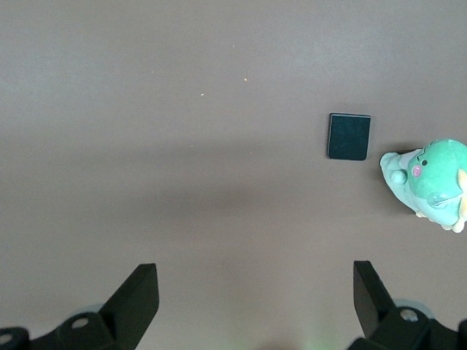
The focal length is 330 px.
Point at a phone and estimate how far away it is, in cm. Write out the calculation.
Pixel: (349, 135)
Edge pixels: (345, 159), (350, 114)
Size in the image = sqrt((350 - 345)^2 + (159 - 114)^2) = 45 px
Real size ≈ 8.4 cm
Distance from the camera = focal length * real size / size in the image = 330 * 8.4 / 45 = 61.6 cm
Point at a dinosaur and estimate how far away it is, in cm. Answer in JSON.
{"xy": [435, 183], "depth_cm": 45.5}
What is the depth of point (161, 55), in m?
0.599
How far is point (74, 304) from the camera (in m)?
0.684
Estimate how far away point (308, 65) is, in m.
0.597
